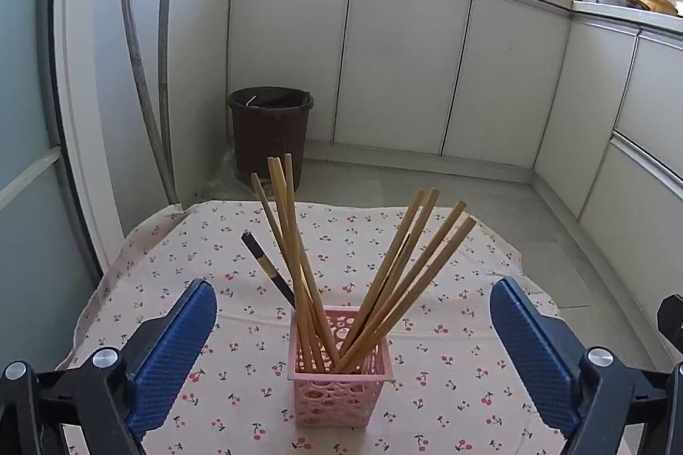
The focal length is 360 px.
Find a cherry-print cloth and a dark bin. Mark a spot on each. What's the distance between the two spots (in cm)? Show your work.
Cherry-print cloth: at (454, 452), depth ≈ 26.2 cm
Dark bin: at (268, 115), depth ≈ 95.5 cm
Gap in the image plane ≈ 54.9 cm
Depth gap = 95.5 - 26.2 = 69.3 cm
Straight-line distance = sqrt(gap in the image plane^2 + depth gap^2) = sqrt(54.9^2 + 69.3^2) = 88.4 cm
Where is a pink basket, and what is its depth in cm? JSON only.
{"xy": [324, 399], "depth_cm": 25.3}
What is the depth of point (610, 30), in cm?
84.0
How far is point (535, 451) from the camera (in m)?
0.254
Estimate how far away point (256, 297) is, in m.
0.415
